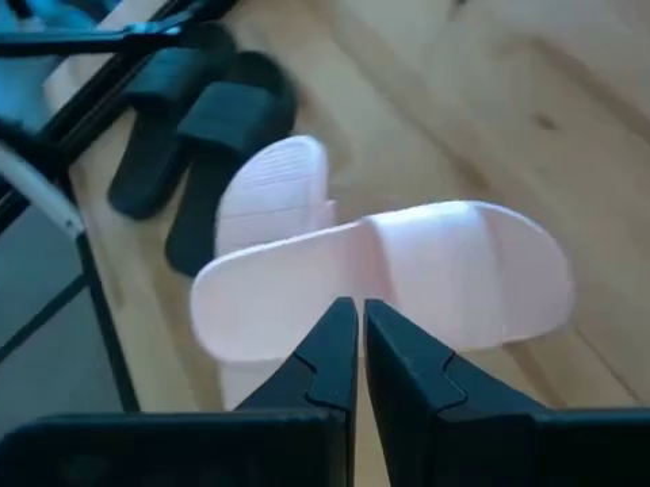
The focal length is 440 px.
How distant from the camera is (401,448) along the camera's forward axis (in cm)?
7.4

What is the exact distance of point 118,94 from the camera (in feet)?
1.850

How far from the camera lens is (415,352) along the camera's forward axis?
75 millimetres

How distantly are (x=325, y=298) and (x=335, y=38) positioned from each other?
29.5 centimetres

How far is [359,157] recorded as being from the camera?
0.403m

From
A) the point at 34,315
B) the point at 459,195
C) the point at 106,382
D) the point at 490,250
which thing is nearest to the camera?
the point at 490,250

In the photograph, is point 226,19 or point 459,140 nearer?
point 459,140

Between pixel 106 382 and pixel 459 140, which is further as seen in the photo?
pixel 106 382

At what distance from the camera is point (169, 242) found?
43.3 cm

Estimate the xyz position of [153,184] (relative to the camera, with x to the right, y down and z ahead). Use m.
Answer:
(-0.181, -0.062, 0.468)

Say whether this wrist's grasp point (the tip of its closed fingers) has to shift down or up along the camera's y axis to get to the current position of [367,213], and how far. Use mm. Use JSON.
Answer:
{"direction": "up", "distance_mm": 45}

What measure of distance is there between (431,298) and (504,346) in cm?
9.0

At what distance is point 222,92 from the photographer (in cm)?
43.8

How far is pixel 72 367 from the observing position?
5.518ft

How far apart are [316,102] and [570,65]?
0.741 feet

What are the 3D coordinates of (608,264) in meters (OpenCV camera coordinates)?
(0.192, 0.014, 0.294)

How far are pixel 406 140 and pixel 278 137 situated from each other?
12.5 centimetres

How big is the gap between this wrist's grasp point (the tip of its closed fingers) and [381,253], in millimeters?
156

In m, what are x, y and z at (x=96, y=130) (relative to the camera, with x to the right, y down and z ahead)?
(-0.301, -0.149, 0.581)

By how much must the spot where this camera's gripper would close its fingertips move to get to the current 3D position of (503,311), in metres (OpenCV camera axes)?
(0.099, 0.024, 0.162)

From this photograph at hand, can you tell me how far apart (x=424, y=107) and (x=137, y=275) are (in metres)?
0.348

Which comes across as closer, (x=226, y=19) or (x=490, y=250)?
(x=490, y=250)

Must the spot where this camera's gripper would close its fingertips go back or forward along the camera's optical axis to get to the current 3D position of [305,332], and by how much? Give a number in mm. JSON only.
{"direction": "forward", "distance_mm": 188}

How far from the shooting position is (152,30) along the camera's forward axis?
0.519 meters

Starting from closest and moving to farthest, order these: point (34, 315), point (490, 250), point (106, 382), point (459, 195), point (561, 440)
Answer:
1. point (561, 440)
2. point (490, 250)
3. point (459, 195)
4. point (106, 382)
5. point (34, 315)

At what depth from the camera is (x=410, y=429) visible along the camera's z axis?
68 mm

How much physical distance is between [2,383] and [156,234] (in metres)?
1.892
